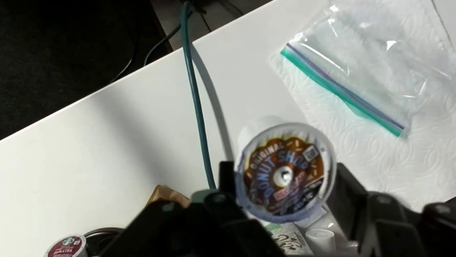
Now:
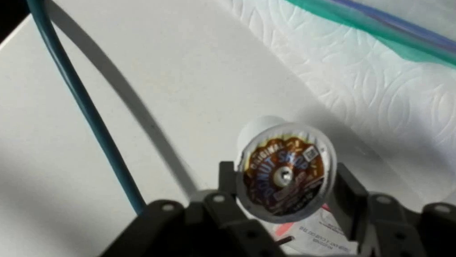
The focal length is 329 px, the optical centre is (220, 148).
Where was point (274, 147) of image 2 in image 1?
moved
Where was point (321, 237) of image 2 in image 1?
hidden
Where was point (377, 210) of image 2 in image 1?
on the gripper
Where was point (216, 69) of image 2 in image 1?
[262, 97]
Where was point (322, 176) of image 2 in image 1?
moved
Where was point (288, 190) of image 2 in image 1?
moved
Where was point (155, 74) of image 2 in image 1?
[230, 92]
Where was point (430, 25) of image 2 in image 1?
[371, 102]
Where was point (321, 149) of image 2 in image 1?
moved
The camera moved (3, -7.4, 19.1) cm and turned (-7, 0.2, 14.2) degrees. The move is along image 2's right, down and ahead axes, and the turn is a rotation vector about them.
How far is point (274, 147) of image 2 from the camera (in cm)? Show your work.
In image 1: it moved, so can't triangulate
Depth by eye ≈ 14.7 cm
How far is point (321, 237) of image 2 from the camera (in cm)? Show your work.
In image 1: hidden, so can't triangulate
Depth by eye ≈ 25.5 cm
